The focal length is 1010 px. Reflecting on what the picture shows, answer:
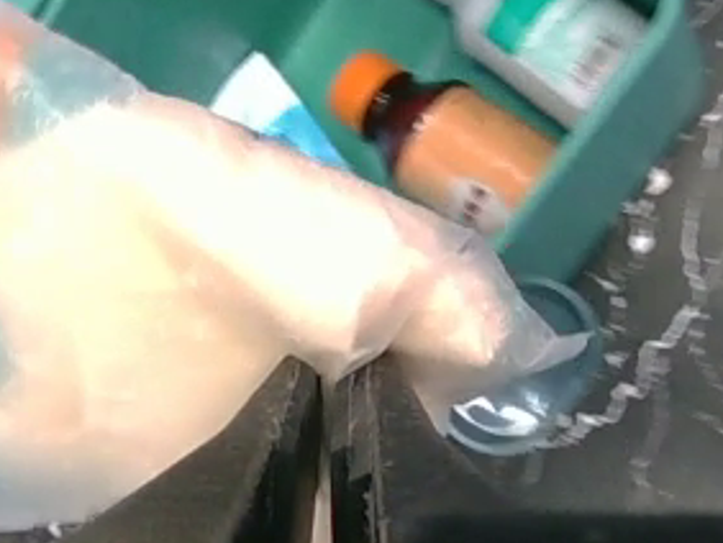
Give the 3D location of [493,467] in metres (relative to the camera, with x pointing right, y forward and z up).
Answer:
(0.049, 0.372, -0.072)

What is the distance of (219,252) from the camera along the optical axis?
5.24 inches

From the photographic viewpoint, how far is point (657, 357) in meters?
0.348

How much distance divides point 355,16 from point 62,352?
27.5 centimetres

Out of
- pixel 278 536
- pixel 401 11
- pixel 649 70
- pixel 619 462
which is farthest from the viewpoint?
pixel 401 11

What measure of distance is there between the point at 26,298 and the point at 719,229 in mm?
261

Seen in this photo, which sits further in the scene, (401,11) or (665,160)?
(401,11)

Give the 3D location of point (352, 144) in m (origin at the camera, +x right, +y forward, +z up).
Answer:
(-0.003, 0.393, 0.049)

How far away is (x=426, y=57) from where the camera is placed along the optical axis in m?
0.379

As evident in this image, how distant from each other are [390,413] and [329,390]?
0.082ft

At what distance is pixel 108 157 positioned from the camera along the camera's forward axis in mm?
131

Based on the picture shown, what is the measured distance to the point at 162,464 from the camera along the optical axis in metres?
0.148

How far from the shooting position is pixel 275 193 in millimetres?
132

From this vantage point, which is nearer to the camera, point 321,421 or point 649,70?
point 321,421

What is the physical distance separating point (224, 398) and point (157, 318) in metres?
0.015

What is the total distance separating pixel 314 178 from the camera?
0.135 meters

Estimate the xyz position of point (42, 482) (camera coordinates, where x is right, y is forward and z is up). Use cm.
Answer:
(-4.8, 15.3, -3.2)

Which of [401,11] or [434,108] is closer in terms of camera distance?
[434,108]

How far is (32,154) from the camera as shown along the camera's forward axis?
0.133 meters

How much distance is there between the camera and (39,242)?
0.454 feet

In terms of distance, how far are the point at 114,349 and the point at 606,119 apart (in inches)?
5.69

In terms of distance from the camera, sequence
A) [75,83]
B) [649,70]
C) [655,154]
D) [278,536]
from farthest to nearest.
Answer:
[655,154] > [649,70] > [75,83] > [278,536]
